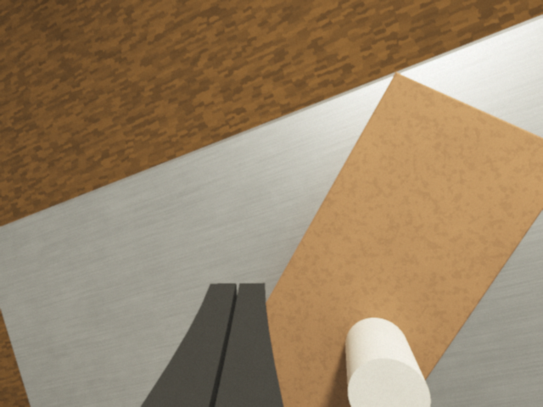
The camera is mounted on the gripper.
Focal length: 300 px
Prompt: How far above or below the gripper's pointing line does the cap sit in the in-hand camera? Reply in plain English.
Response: You need 2.3 cm down.

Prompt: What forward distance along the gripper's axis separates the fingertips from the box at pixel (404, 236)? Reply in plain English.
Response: Looks like 3.3 cm.

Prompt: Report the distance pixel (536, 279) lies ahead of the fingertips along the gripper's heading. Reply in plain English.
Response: About 4.2 cm, forward only.

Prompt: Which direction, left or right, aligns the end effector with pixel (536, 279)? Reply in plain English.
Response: Confirmed: right.

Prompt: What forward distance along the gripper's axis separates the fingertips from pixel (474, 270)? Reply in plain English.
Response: Approximately 2.4 cm.

